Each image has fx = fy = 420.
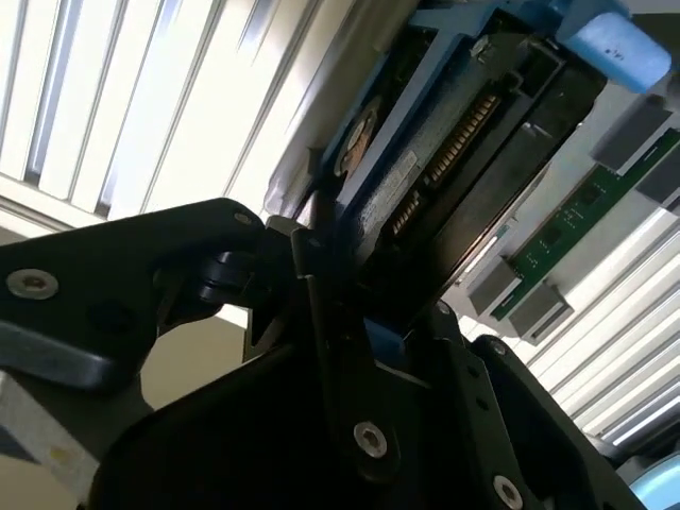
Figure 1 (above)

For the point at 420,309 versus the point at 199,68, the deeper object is the point at 199,68.
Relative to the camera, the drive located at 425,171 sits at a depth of 4.1 inches.
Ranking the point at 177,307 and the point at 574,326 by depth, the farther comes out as the point at 574,326.
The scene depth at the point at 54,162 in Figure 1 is 9.4 inches.
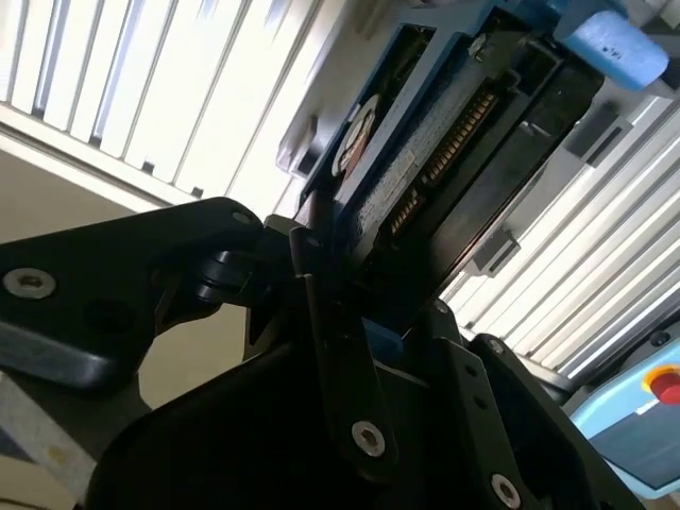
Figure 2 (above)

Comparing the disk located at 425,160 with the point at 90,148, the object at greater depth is the point at 90,148.
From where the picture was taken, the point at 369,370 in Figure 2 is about 3.2 inches away.
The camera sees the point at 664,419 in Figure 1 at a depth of 14.2 inches.
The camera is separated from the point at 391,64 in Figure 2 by 6.9 inches.
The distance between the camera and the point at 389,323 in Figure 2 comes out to 4.7 inches.
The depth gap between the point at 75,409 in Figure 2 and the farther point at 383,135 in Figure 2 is 3.1 inches.
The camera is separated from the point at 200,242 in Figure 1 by 3.6 inches.
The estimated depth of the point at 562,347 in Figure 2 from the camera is 16.7 inches.
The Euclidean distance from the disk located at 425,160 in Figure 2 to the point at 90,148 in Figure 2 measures 11.7 inches.
